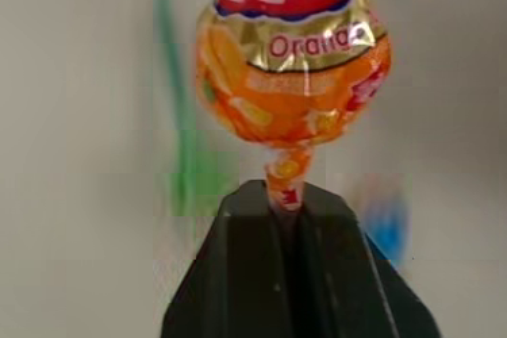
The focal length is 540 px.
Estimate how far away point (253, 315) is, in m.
0.062
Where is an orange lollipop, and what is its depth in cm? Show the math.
Location: (291, 50)
Opposite edges: (221, 121), (371, 9)
Size in the image = √((371 - 221)² + (121 - 9)²) = 187 px
Actual size ≈ 2.9 cm
Distance from the camera = focal length × actual size / size in the image = 540 × 2.9 / 187 = 8.4 cm
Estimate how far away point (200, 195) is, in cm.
16.9
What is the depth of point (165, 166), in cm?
16.9
